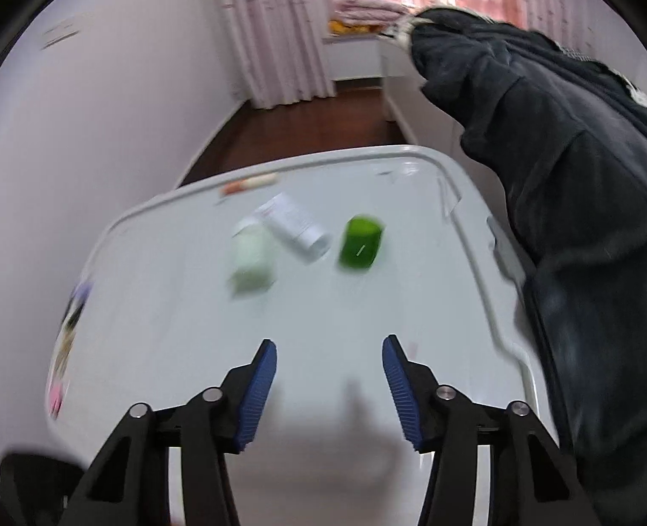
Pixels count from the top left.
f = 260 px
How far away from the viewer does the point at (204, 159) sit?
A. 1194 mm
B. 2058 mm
A. 1194 mm
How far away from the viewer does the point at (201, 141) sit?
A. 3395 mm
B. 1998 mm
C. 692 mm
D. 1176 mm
D. 1176 mm
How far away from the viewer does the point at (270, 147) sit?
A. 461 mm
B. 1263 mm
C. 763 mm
B. 1263 mm
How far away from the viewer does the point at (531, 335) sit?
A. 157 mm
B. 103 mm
A. 157 mm
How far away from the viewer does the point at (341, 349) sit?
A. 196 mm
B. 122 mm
A. 196 mm
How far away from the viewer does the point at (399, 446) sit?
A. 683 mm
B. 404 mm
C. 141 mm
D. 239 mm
C. 141 mm
